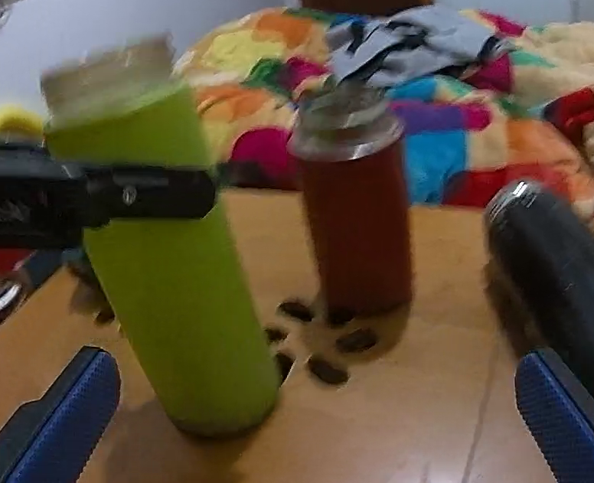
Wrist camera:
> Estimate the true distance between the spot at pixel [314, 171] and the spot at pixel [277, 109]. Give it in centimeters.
44.3
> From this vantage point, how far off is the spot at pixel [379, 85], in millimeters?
737
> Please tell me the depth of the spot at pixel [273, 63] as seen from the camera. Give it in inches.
40.1
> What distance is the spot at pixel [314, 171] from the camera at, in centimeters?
23.1
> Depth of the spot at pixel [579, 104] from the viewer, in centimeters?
53.7
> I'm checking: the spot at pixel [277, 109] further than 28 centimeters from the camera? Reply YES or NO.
YES.
